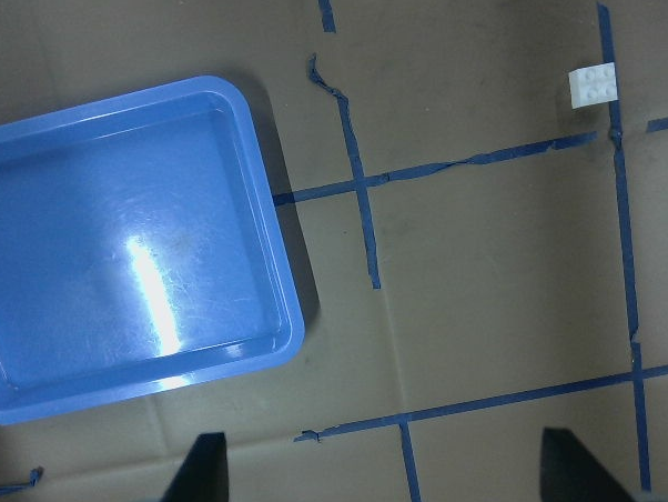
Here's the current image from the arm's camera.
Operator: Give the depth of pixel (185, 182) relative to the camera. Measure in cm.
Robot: 47.9 cm
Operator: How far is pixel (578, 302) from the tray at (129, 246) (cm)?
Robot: 43.2 cm
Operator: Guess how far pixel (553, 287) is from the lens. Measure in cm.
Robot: 49.0 cm
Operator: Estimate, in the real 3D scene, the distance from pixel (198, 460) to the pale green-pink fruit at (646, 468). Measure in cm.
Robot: I'd need a view that shows the pale green-pink fruit, and this one doesn't.
